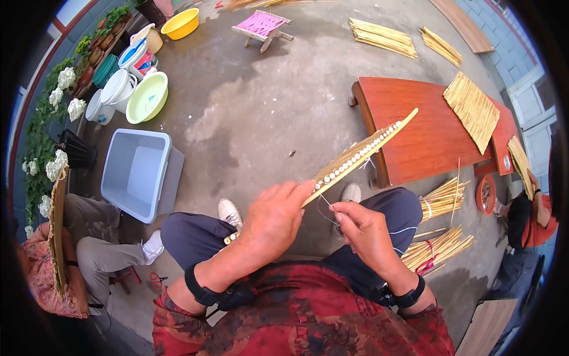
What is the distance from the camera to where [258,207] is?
24.0 centimetres

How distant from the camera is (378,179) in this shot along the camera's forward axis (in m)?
0.642

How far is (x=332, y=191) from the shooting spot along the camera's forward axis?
76.5cm

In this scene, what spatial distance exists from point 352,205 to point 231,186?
0.637 meters

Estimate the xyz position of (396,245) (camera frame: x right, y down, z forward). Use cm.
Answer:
(23.9, 14.7, 31.6)

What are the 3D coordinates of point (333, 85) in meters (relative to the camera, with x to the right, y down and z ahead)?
(0.254, -0.470, 0.842)

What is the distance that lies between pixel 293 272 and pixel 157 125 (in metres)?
1.075

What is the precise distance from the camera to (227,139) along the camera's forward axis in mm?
819

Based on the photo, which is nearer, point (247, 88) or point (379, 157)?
point (379, 157)

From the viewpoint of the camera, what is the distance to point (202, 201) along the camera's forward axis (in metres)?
0.781

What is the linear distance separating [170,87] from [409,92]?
1346mm

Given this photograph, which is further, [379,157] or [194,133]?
[194,133]

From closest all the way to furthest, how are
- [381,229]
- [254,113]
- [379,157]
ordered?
1. [381,229]
2. [379,157]
3. [254,113]

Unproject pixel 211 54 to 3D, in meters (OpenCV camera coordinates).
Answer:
(-0.471, -0.778, 0.907)

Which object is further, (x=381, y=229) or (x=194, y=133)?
(x=194, y=133)

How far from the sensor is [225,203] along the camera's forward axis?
2.387ft

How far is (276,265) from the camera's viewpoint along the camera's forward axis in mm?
373

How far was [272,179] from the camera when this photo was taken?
785mm

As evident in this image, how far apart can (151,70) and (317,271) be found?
1.492m

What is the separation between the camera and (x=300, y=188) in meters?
0.249

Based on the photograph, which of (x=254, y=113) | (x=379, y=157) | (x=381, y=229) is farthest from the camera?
(x=254, y=113)

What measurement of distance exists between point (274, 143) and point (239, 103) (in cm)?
28.7

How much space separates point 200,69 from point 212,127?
0.451 meters
